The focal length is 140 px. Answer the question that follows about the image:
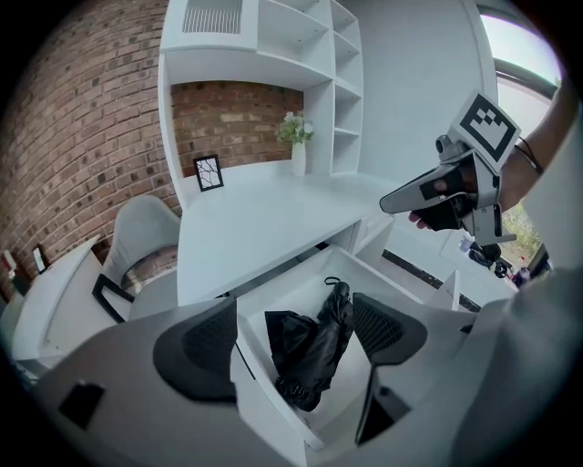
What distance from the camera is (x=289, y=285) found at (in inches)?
13.41

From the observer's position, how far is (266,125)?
66.3 cm

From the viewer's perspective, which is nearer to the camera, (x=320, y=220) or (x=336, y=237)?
(x=320, y=220)

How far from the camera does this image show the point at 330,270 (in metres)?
0.415

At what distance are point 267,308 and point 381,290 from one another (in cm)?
29.4

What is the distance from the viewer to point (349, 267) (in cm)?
36.8

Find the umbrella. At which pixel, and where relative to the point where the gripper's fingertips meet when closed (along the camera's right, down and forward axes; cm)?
(313,345), offset (2.8, 14.6, 8.7)

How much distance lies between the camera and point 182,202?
0.358 meters

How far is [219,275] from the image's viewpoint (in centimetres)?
16.9

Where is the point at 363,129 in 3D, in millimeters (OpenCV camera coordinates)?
(600, -860, 948)

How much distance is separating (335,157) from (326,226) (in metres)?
0.878

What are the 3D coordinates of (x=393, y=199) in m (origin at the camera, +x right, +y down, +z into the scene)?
(0.129, -0.040, 0.153)

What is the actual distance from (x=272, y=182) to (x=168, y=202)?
1.760 ft

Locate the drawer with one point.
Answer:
(265, 415)

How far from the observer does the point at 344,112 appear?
0.717 meters

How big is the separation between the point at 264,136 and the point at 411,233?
129.3 centimetres

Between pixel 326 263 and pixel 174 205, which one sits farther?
pixel 174 205

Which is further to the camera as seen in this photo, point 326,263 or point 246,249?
point 326,263

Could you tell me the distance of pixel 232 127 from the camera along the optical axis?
0.570 m
